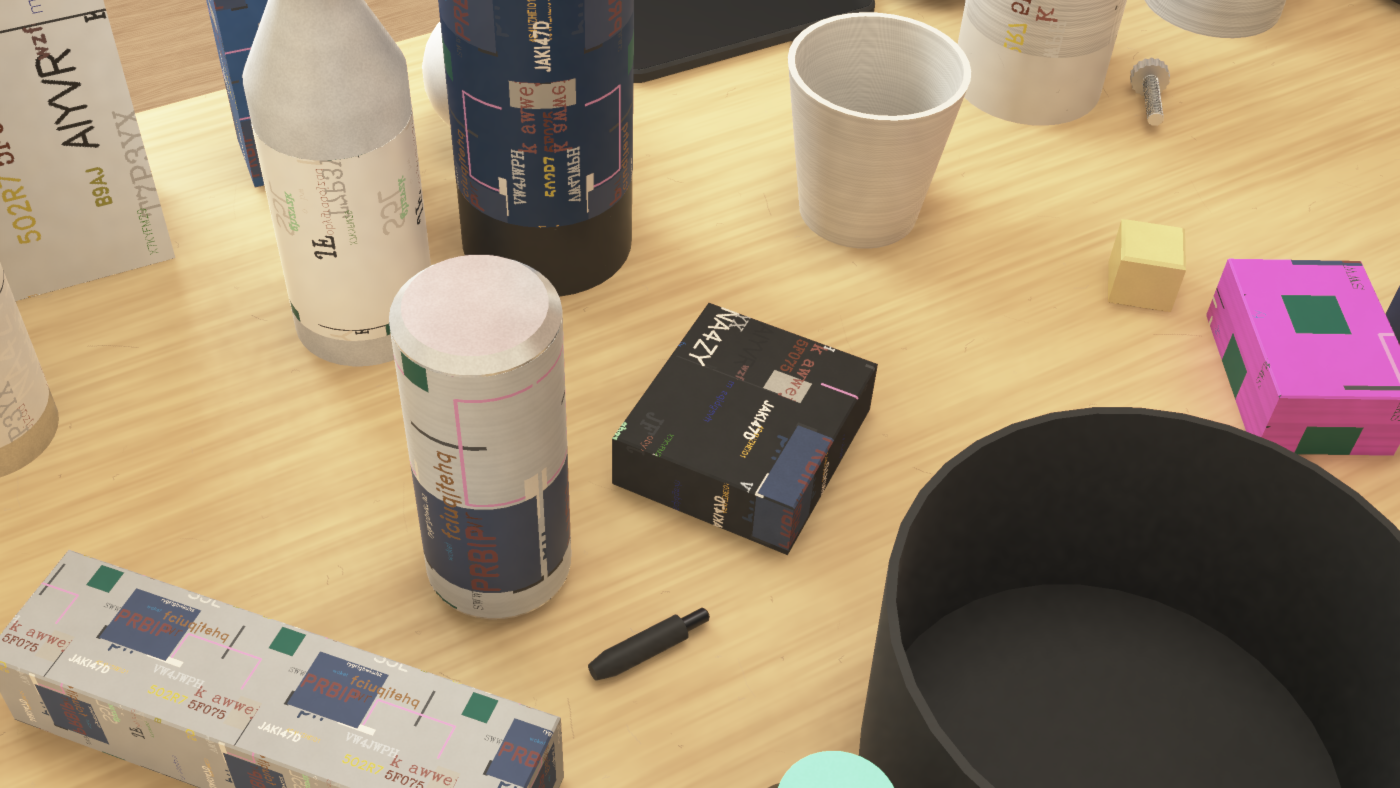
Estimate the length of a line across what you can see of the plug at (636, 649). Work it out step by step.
True size ≈ 4.8 cm
Endpoints: (590, 673), (708, 612)
Size in pixels = √((708 - 590)² + (673 - 612)²) = 133 px
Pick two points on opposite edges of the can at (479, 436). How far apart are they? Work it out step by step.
True size ≈ 5.1 cm
Endpoints: (406, 439), (566, 434)
Size in pixels = √((566 - 406)² + (439 - 434)²) = 160 px
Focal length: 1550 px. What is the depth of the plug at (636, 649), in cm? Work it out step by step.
Distance from the camera = focal length · true size / size in pixels = 1550 · 4.8 / 133 = 55.9 cm
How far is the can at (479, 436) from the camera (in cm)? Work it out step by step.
Distance from the camera = focal length · true size / size in pixels = 1550 · 5.1 / 160 = 49.4 cm
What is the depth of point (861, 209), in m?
0.680
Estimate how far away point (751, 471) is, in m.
0.572
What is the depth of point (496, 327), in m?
0.469
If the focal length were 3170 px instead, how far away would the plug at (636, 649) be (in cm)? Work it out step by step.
Distance from the camera = focal length · true size / size in pixels = 3170 · 4.8 / 133 = 114.4 cm
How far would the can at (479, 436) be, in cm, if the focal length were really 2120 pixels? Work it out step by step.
Distance from the camera = focal length · true size / size in pixels = 2120 · 5.1 / 160 = 67.6 cm
